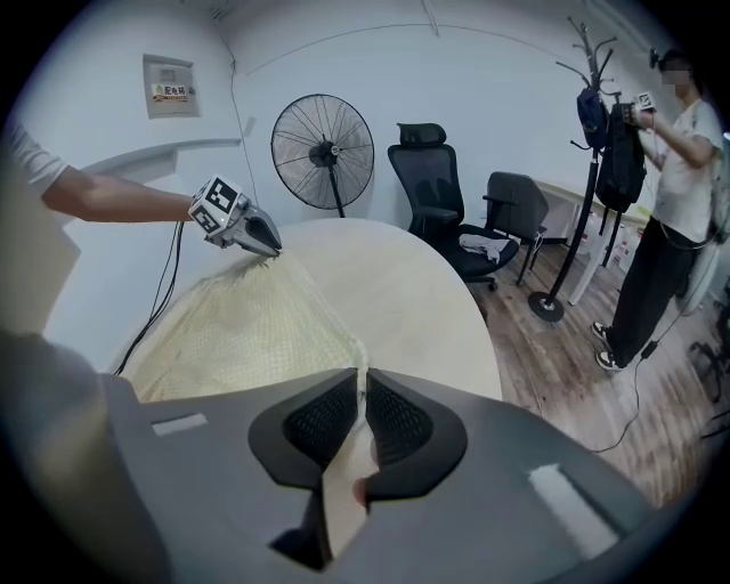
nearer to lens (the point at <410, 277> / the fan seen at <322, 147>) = the point at <410, 277>
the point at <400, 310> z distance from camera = 18 centimetres
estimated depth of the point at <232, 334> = 19 centimetres
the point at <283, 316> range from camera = 21 centimetres
